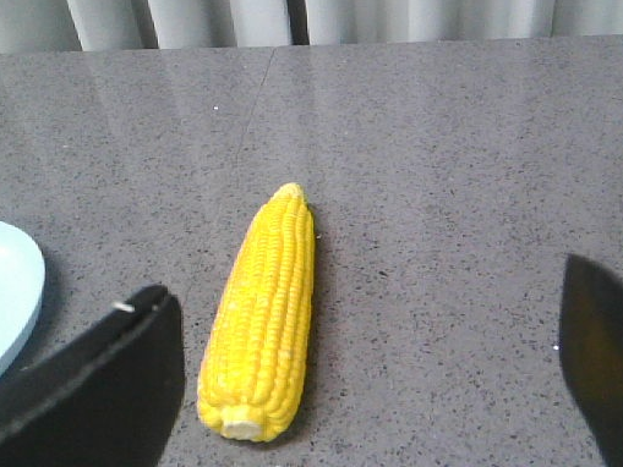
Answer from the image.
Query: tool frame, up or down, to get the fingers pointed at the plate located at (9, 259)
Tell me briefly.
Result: The gripper should go down.
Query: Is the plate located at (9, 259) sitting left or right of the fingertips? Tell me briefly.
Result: The plate? left.
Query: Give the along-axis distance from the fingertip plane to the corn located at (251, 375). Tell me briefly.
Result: About 129 mm.
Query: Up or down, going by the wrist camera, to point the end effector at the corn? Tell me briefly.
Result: Move down in the image.
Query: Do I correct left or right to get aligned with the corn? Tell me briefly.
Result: Left, I think.
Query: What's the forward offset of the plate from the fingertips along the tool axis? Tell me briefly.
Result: Around 249 mm to go.
